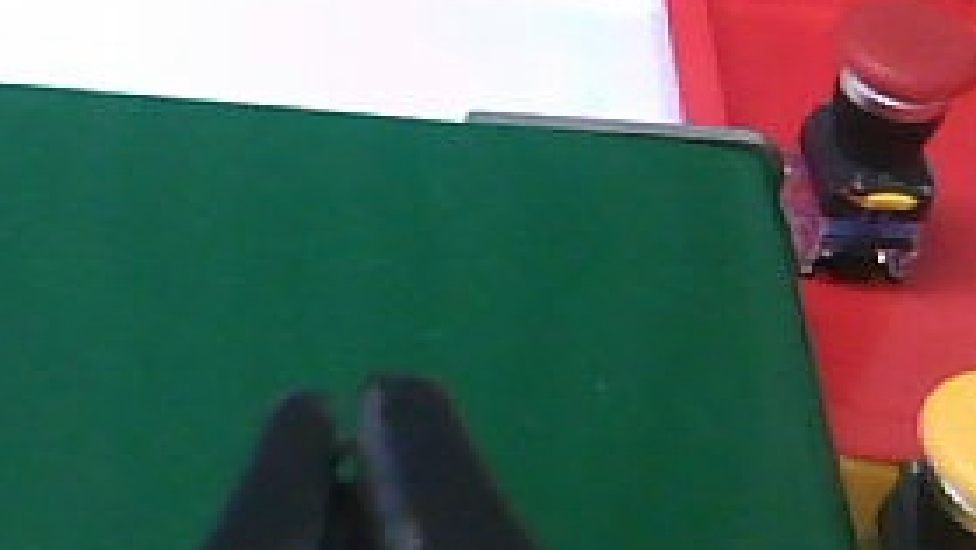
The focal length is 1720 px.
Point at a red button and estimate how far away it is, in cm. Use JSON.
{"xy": [904, 47], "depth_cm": 44.7}
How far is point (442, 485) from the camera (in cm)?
9.7
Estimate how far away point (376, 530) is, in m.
0.092
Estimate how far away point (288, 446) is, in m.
0.103
